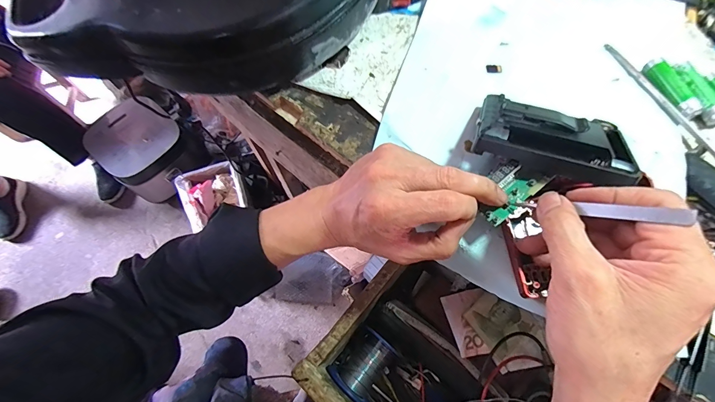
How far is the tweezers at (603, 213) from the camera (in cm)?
22.3
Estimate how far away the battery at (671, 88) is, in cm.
32.2
